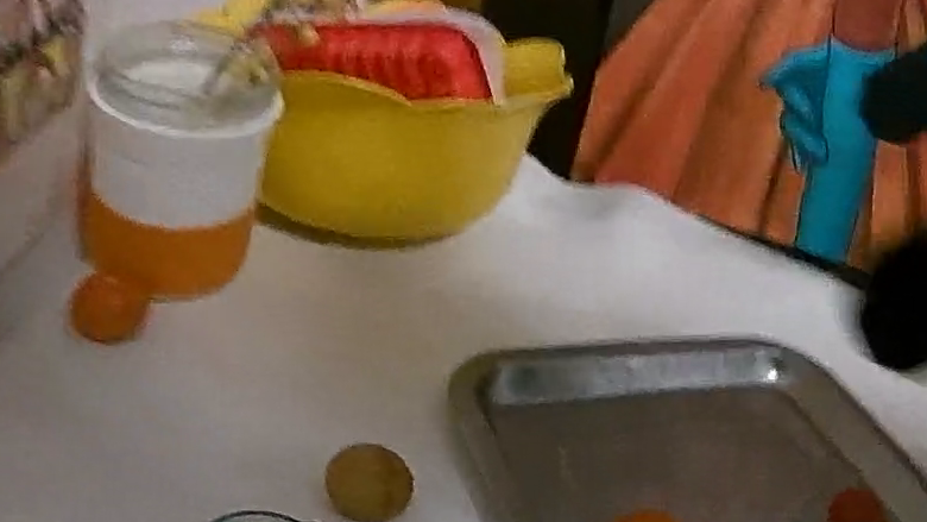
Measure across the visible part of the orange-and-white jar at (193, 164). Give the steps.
Actual size: about 7.6 cm
Edge pixels: (89, 139), (259, 180)
Apparent size = sqrt((259 - 89)^2 + (180 - 139)^2) = 175 px
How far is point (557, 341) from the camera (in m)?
0.43
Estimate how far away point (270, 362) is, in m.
0.38
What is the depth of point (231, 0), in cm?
51.6
